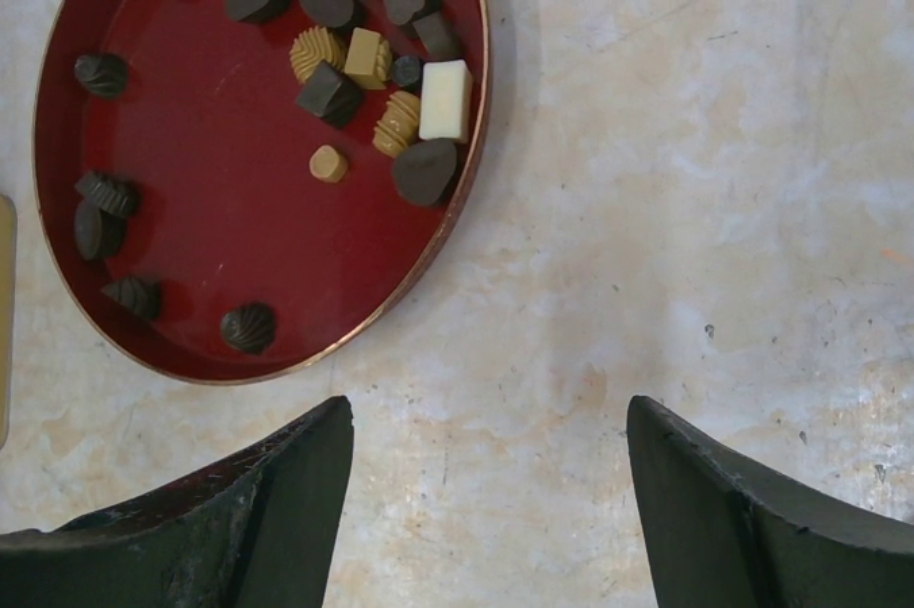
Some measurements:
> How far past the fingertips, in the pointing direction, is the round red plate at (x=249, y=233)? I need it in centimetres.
around 17.4 cm
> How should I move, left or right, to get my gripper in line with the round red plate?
left
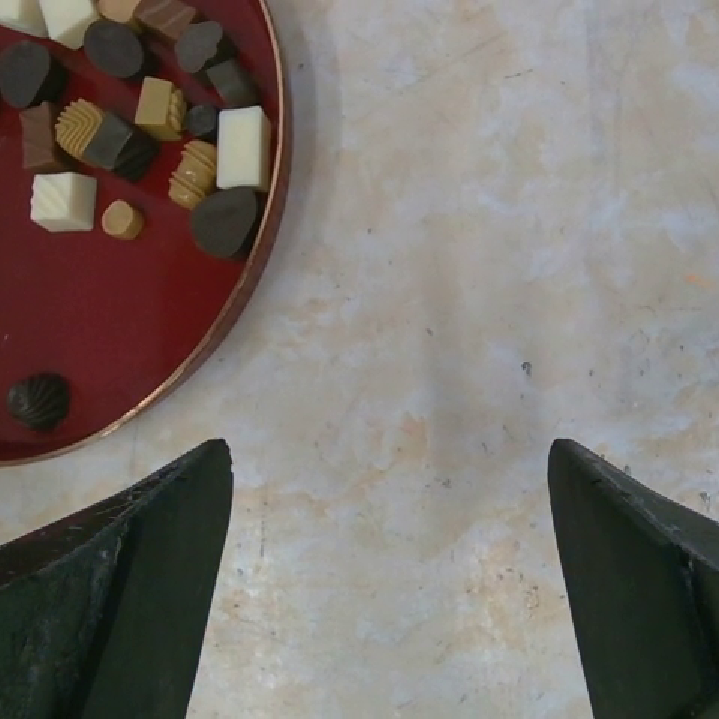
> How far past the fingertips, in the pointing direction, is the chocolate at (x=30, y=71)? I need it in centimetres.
around 24.1 cm
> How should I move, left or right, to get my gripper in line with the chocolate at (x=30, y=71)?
left
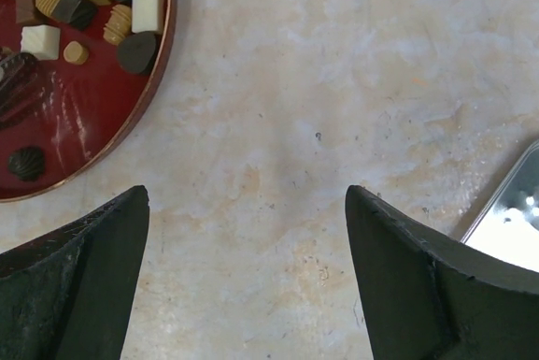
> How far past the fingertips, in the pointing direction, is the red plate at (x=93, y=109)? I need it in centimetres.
around 14.7 cm
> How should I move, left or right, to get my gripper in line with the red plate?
left
